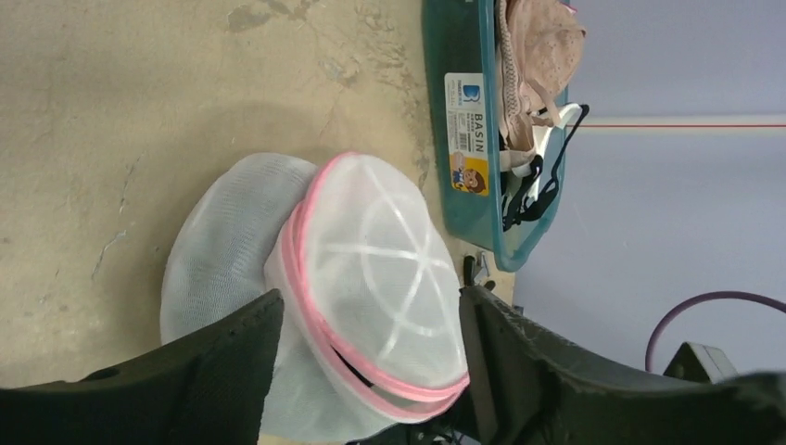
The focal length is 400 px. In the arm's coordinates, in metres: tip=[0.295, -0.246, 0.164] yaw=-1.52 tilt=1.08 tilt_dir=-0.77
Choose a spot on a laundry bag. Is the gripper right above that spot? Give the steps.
Laundry bag: at (369, 368)
Spot straight below the gripper: (251, 258)
Offset right in the image ≈ 0.027 m
Offset up in the image ≈ -0.053 m
Image right, in the arm's axes = (cos(yaw), sin(yaw)) = (cos(-1.52), sin(-1.52)) = (0.051, -0.999)
Image up, in the arm's axes = (-sin(yaw), cos(yaw)) = (0.999, 0.051)
Move = offset right · image right + offset up · image up = 0.027 · (0.051, -0.999) + (-0.053) · (0.999, 0.051) = (-0.052, -0.030) m
New position = tip + move = (0.295, -0.246) + (-0.052, -0.030) = (0.243, -0.276) m
Length of the move = √((-0.052)² + (-0.030)²) = 0.060 m
Lined up (within 0.02 m)? 0.060 ≥ 0.02, so no
